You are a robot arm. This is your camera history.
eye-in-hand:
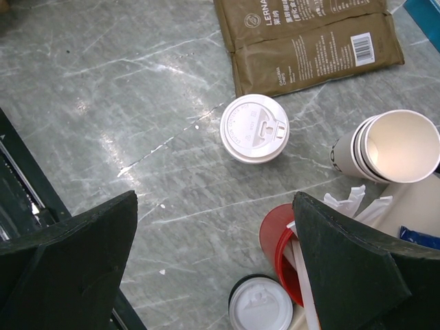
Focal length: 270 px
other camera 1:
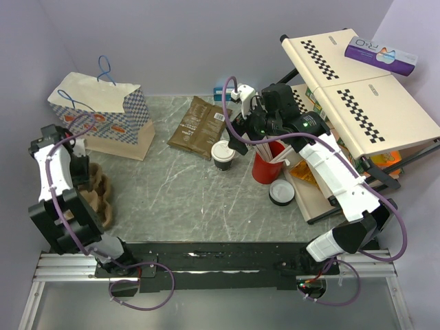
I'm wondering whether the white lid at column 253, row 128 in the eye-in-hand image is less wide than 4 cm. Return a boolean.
False

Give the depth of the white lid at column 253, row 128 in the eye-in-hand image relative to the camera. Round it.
34 cm

